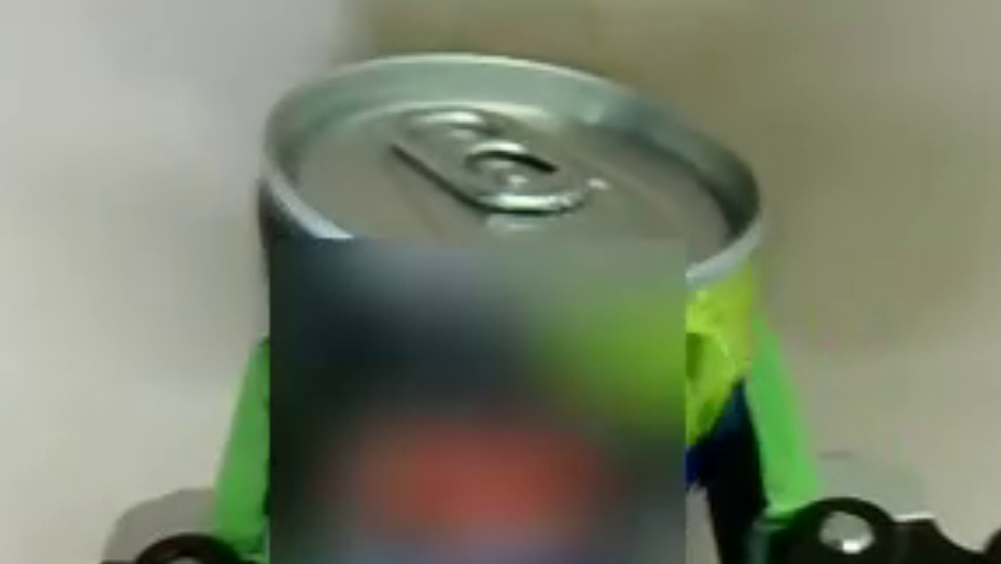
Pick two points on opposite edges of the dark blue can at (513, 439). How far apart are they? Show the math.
Physical size: about 3.5 cm
Endpoints: (272, 437), (688, 442)
Size in pixels = sqrt((688 - 272)^2 + (442 - 437)^2) = 416 px
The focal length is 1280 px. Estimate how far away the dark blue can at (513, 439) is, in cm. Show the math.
Distance from the camera = focal length * physical size / size in pixels = 1280 * 3.5 / 416 = 10.8 cm
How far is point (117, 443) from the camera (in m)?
0.169
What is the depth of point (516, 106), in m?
0.144
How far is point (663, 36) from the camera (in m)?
0.146
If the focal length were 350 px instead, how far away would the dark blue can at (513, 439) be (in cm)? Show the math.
Distance from the camera = focal length * physical size / size in pixels = 350 * 3.5 / 416 = 2.9 cm
